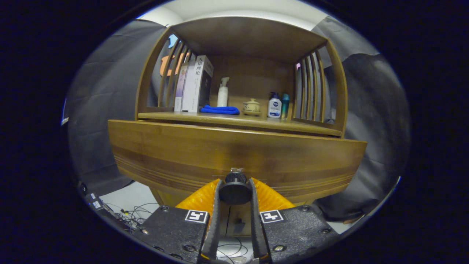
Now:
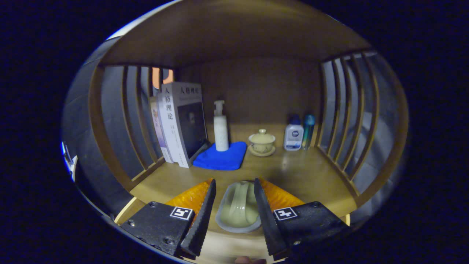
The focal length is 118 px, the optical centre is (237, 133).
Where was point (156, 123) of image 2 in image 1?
[181, 78]
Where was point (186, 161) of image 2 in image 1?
[197, 106]
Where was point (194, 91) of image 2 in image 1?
[210, 68]
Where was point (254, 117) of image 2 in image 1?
[246, 92]
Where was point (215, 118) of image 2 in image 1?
[220, 87]
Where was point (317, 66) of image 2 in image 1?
[292, 65]
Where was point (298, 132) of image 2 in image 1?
[278, 103]
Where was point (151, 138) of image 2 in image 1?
[172, 88]
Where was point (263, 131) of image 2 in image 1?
[253, 99]
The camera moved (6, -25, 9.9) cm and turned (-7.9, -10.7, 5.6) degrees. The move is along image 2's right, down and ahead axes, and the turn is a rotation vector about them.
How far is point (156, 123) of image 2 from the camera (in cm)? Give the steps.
In image 1: (181, 78)
Lens distortion: too large to triangulate
Depth ≈ 28.6 cm
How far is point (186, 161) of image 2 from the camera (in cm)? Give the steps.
In image 1: (197, 106)
Lens distortion: too large to triangulate
Depth ≈ 30.9 cm
